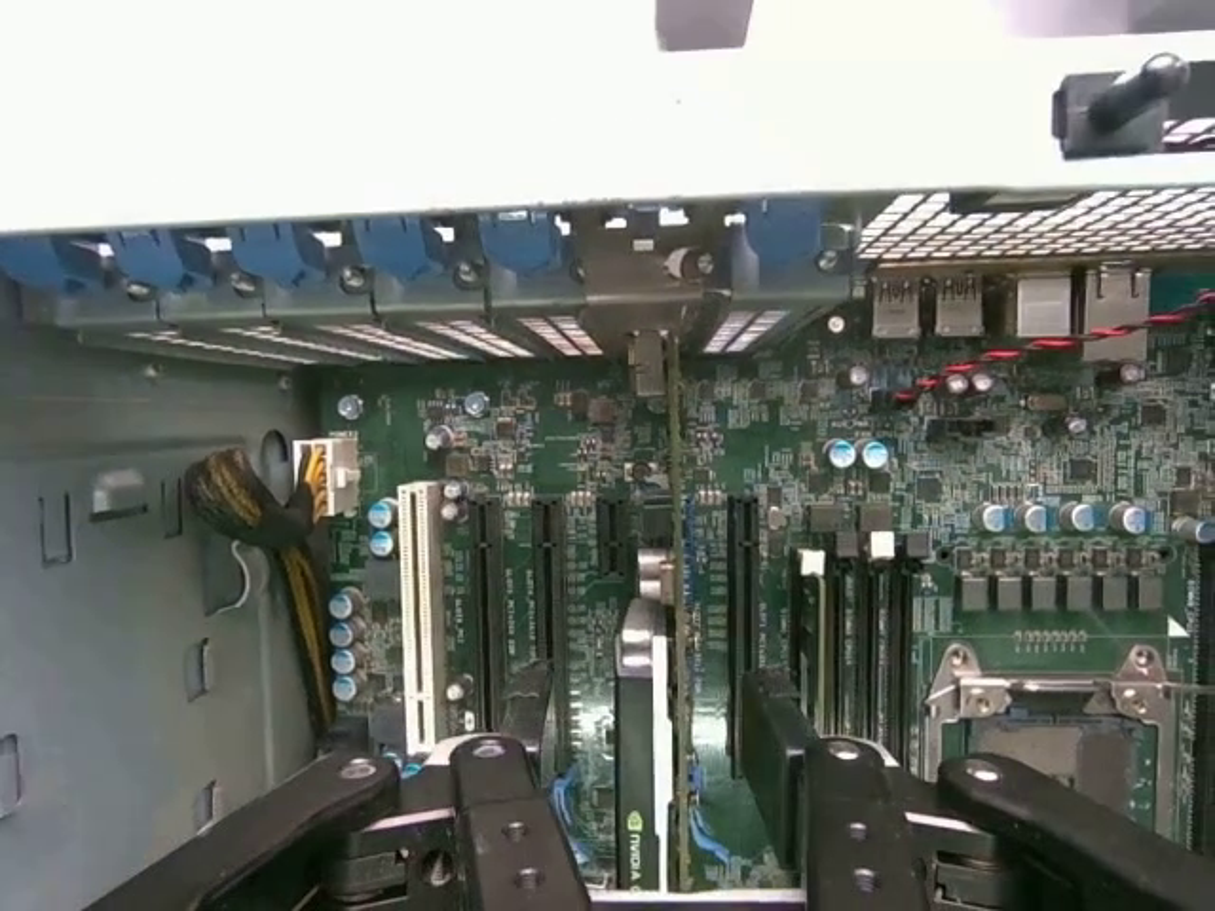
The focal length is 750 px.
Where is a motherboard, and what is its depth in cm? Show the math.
Pixel: (959, 551)
Edges: (331, 607), (1202, 567)
Size in pixels = √((1202 − 331)² + (607 − 567)²) = 872 px
True size ≈ 27.3 cm
Depth = focal length × true size ÷ size in pixels = 750 × 27.3 ÷ 872 = 23.5 cm
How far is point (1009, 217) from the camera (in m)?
0.16
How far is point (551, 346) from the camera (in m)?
0.20
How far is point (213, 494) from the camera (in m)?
0.18
